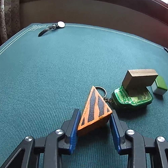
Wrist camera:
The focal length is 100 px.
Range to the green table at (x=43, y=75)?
17.2 centimetres
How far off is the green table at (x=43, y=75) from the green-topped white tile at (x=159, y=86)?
21.3 centimetres
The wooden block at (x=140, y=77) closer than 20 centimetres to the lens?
Yes
